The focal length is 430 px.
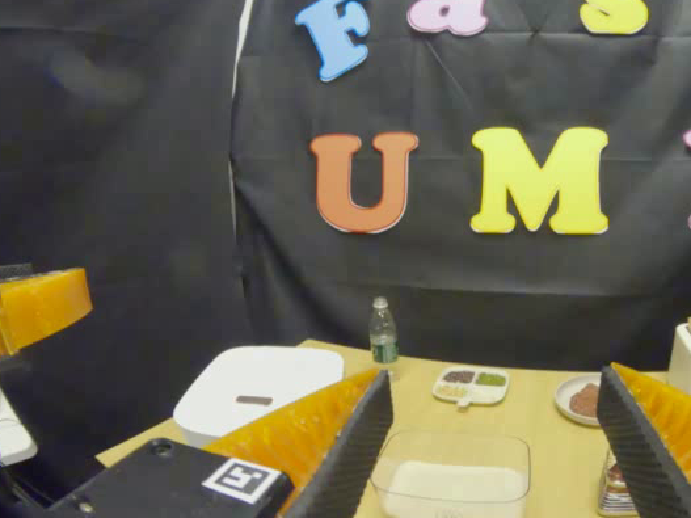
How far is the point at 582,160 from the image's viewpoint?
926mm

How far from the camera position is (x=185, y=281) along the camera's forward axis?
123.7 cm

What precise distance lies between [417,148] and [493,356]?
0.696m

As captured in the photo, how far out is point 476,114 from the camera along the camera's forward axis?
103.9 cm

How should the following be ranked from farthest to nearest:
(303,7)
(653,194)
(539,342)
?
(303,7) > (539,342) > (653,194)

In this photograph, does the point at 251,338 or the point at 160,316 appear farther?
the point at 251,338

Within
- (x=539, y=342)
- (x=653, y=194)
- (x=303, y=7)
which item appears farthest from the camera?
(x=303, y=7)

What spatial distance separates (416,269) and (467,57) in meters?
0.702

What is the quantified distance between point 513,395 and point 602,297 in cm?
39.3

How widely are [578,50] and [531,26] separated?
0.159 metres

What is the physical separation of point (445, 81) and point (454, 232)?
0.485 m

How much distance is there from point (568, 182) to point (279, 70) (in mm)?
980

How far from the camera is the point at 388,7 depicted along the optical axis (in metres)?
1.071

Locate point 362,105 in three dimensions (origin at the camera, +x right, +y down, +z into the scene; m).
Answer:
(0.030, -0.502, 1.165)

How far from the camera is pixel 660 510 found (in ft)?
0.202

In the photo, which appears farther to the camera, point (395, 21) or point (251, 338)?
point (251, 338)

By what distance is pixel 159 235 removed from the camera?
1192 mm

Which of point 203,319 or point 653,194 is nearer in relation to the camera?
point 653,194

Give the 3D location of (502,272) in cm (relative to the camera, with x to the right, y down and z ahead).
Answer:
(41.5, 4.4, 106.8)

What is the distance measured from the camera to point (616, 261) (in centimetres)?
91.6

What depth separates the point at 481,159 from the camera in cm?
105.2

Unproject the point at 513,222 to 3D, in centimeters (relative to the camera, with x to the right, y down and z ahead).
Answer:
(43.8, -10.7, 103.9)

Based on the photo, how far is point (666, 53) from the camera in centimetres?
74.9
